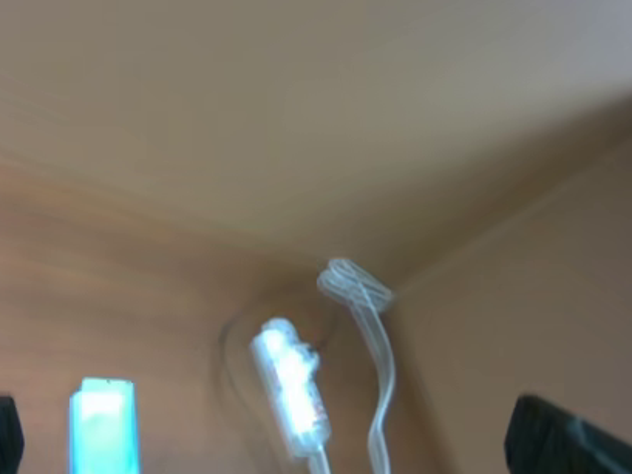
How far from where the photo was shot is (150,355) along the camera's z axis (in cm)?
64.9

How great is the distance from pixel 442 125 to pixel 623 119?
1.165 feet

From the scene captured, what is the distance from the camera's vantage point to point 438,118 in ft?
2.733

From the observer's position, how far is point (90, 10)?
0.546m

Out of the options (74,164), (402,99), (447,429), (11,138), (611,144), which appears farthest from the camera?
(447,429)

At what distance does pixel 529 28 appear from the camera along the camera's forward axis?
0.731m

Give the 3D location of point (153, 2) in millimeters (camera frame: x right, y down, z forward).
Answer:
(-186, -269, 558)

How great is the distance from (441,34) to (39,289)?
0.624m

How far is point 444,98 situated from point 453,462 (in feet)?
2.259

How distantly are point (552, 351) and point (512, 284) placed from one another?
14.8cm

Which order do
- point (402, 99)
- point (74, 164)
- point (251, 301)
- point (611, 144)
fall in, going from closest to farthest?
point (74, 164) → point (402, 99) → point (251, 301) → point (611, 144)

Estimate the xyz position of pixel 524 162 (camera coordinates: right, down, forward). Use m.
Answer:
(0.393, -0.141, 0.990)

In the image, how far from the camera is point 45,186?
0.680m

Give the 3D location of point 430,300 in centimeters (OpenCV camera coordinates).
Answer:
(25.4, 14.3, 115.8)

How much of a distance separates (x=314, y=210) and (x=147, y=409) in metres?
0.485

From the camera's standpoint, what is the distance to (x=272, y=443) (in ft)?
2.325

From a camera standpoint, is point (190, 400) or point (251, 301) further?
point (251, 301)

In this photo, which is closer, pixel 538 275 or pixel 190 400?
pixel 190 400

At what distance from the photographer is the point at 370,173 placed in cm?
90.3

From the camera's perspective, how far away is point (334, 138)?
810 mm

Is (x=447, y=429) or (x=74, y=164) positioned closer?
(x=74, y=164)

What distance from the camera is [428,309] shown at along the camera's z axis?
1155 mm

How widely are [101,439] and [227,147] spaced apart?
1.468 ft
